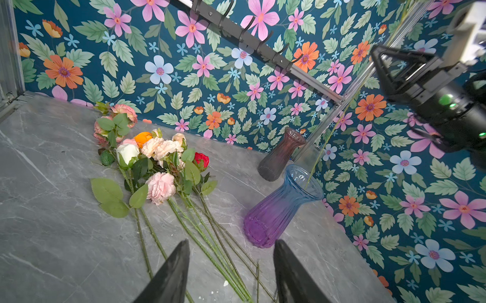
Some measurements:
1. Suppose the pink peony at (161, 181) is moved to where the vase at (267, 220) now sits. Which way does it go in the image, left or right?
right
2. Imagine looking back at the camera from the far side of the scene. Would the pink peony be on your right or left compared to the vase?
right
